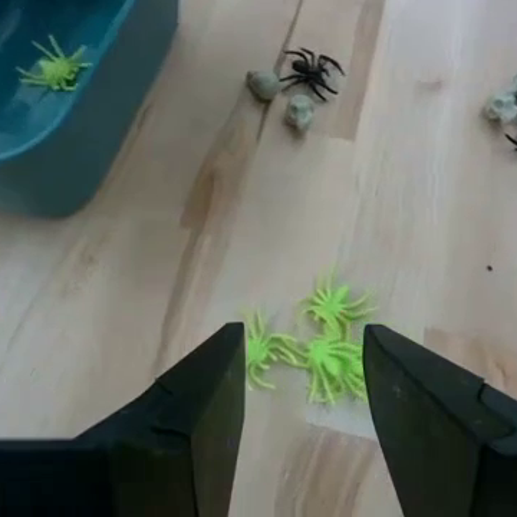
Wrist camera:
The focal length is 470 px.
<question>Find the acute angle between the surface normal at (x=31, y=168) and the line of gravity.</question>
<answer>78 deg</answer>
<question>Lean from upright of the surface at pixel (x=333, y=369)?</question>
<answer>87 deg</answer>
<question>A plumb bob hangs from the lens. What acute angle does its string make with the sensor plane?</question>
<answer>69 deg</answer>
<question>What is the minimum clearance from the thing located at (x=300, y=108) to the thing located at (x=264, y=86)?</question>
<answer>11 millimeters</answer>
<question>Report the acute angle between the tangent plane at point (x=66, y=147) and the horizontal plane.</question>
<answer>79 deg</answer>
